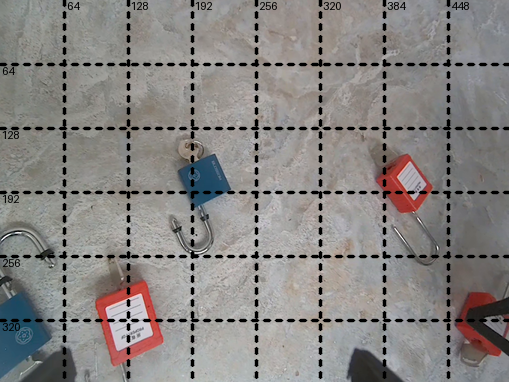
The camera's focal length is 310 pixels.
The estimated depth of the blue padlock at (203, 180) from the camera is 271 millimeters.
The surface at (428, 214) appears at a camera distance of 391 millimeters.
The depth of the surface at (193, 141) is 285 millimeters.
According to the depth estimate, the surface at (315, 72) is 363 millimeters from the camera.
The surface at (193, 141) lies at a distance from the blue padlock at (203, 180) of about 39 millimeters.
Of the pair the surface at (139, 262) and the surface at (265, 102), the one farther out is the surface at (265, 102).
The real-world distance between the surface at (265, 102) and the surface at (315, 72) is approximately 76 millimeters.
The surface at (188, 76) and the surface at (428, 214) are 305 millimeters apart.
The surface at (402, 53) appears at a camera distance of 425 millimeters.
